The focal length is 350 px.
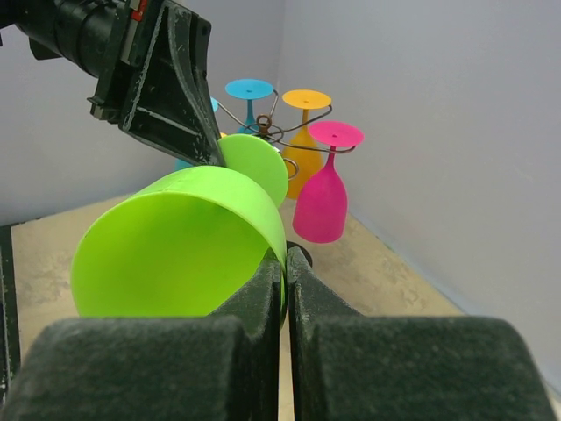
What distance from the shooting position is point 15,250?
2.295 ft

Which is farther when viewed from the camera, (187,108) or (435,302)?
(435,302)

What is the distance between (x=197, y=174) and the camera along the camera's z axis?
0.476 feet

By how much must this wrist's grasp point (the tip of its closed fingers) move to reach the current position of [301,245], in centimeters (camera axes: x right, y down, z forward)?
(3.4, 5.1, 62.3)

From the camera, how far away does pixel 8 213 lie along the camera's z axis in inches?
30.43

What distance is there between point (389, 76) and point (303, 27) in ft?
0.955

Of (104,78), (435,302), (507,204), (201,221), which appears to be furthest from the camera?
(435,302)

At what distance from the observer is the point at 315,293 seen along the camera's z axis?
9.3 cm

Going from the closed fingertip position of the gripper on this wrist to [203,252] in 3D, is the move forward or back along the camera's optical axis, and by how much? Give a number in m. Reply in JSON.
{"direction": "forward", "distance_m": 0.028}

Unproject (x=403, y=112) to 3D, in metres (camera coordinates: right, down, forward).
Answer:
(0.231, -0.202, 0.675)

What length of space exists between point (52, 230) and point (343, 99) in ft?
2.355

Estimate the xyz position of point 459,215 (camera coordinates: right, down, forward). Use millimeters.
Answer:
(323, 0, 637)

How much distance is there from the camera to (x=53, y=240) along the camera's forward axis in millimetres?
727

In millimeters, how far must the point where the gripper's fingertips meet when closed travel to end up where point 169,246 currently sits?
59

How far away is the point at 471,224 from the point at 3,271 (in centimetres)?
88.9

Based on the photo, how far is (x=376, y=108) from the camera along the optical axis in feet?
2.381

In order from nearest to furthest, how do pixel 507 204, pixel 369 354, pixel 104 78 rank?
pixel 369 354
pixel 104 78
pixel 507 204

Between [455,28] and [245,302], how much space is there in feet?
2.064

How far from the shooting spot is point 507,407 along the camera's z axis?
0.095 feet

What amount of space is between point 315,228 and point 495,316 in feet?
1.309

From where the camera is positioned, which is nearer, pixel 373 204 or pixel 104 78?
pixel 104 78

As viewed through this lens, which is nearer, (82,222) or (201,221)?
(201,221)

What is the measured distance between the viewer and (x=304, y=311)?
0.261 feet

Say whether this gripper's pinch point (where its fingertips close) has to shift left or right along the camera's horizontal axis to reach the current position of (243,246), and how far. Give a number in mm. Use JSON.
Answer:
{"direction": "left", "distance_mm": 21}

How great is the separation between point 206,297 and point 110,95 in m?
0.176

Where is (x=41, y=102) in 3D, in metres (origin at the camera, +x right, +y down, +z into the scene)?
(-0.494, -0.228, 0.685)

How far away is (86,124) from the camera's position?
75.7 cm
